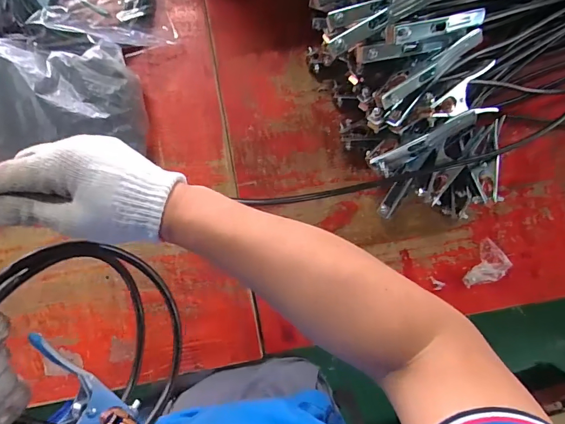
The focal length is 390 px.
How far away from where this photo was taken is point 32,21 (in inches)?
24.20

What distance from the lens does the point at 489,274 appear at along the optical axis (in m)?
0.69

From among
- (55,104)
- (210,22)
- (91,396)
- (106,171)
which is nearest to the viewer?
(106,171)

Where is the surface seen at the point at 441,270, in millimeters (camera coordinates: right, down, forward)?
(281, 102, 696)

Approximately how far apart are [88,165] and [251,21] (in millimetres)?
527

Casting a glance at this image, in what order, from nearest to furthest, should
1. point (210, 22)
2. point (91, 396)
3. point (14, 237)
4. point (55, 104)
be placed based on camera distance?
1. point (91, 396)
2. point (55, 104)
3. point (14, 237)
4. point (210, 22)

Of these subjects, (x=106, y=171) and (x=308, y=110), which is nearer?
(x=106, y=171)

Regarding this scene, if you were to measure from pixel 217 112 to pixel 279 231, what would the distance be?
1.430ft

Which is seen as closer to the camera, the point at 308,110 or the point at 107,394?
the point at 107,394

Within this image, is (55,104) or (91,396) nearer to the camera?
(91,396)

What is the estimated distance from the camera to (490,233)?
0.71 m

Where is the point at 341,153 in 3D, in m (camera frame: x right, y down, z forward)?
(0.106, -0.105, 0.706)

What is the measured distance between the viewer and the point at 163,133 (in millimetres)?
696

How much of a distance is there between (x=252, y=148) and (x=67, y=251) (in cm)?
38.2

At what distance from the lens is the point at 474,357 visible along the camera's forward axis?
276 mm

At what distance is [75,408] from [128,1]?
62.9 centimetres

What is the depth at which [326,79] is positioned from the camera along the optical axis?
0.70m

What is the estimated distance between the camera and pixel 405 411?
0.907 ft

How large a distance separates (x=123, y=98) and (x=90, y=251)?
322 millimetres

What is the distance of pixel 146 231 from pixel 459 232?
0.57 meters

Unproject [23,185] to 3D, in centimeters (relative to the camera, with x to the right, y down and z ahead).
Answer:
(-19.3, -2.0, 29.3)

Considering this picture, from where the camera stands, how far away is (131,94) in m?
0.63

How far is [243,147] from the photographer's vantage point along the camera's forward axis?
0.69 meters
